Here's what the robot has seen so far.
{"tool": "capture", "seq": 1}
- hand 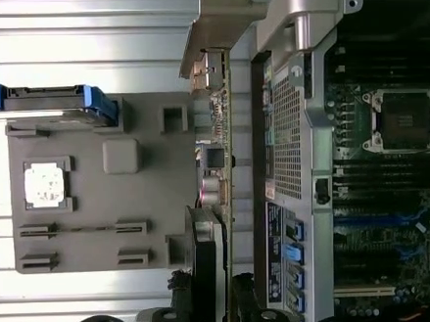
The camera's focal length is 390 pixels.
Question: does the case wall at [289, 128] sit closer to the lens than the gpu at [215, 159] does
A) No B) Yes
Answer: A

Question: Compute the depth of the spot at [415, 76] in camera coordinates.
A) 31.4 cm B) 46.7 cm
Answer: B

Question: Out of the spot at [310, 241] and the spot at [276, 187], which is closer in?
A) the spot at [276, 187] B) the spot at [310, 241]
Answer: B

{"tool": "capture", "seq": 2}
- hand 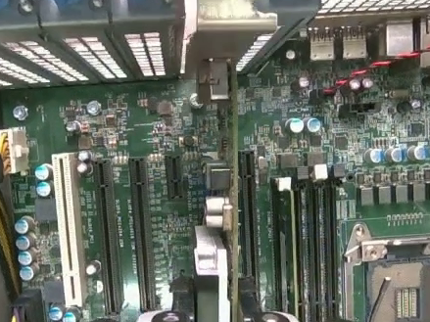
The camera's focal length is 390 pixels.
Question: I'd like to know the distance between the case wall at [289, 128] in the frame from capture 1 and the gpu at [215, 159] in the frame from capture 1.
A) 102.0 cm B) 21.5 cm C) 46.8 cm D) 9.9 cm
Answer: B

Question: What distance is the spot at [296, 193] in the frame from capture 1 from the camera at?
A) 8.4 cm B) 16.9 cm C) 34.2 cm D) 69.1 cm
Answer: C

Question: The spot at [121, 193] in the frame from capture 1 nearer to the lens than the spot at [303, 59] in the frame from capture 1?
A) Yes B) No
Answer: B

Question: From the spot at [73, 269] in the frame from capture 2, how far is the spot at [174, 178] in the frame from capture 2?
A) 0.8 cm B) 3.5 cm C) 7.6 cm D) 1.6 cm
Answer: C

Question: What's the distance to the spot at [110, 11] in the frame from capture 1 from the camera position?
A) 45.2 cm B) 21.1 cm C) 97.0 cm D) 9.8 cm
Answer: A

